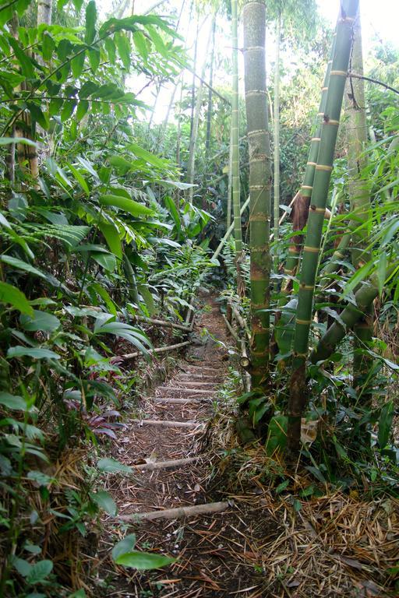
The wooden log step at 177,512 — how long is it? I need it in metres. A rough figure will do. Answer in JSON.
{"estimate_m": 0.7}

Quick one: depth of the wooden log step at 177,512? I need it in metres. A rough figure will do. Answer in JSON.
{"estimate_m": 3.4}

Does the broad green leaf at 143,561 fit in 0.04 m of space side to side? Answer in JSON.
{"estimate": false}

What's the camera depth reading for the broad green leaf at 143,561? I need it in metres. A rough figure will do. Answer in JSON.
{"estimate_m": 2.4}

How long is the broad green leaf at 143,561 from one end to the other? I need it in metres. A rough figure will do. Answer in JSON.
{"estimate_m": 0.3}

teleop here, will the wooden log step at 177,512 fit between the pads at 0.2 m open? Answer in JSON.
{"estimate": true}

